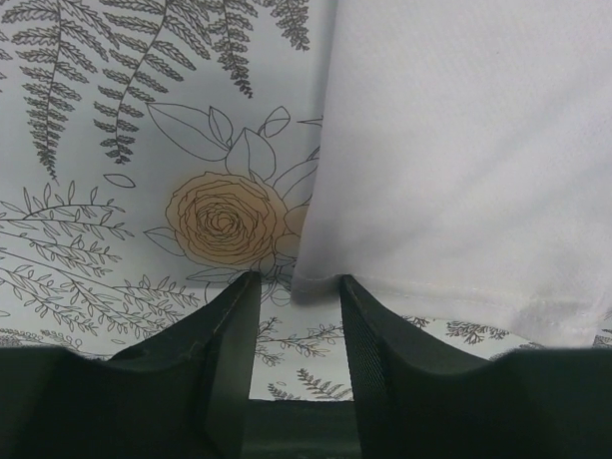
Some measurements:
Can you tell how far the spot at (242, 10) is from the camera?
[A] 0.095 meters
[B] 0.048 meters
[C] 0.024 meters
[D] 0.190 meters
A
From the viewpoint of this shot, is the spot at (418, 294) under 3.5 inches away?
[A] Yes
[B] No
B
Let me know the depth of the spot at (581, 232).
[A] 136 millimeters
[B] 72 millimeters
A
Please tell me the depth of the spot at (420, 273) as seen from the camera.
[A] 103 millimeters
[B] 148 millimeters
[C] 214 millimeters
B
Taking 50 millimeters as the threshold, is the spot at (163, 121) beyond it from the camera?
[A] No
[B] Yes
B
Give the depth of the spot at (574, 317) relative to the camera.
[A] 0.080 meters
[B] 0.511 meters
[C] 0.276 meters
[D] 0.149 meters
D
